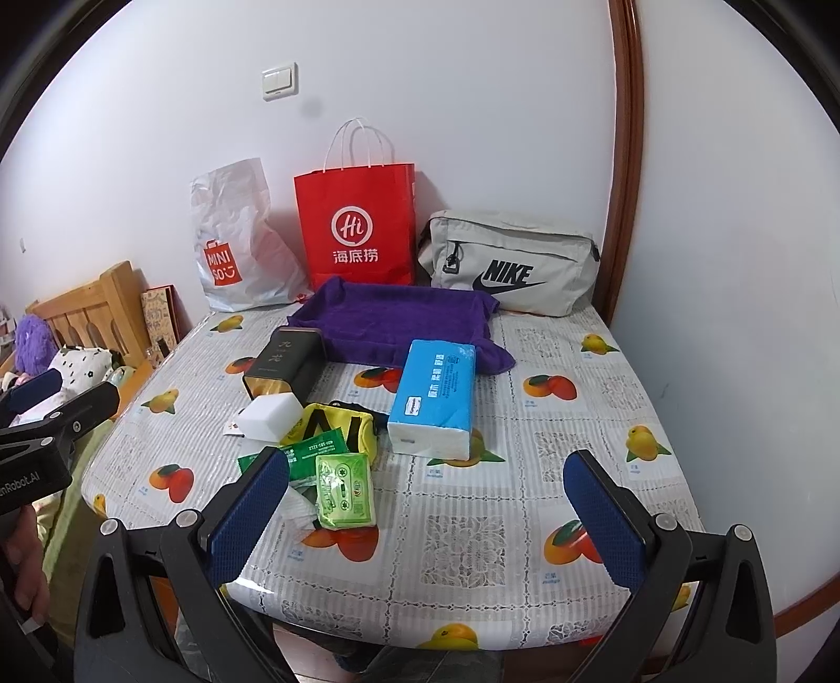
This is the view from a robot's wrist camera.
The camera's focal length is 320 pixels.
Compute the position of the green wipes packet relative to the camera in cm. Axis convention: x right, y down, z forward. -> [-7.8, 12.7, 28.1]
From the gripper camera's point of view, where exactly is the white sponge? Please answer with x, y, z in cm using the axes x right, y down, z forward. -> [-15.5, 5.9, 29.9]
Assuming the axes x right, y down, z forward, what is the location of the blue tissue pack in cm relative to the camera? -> [1.1, 4.4, 35.6]
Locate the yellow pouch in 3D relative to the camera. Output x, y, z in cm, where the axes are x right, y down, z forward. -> [-10.5, 7.4, 36.2]
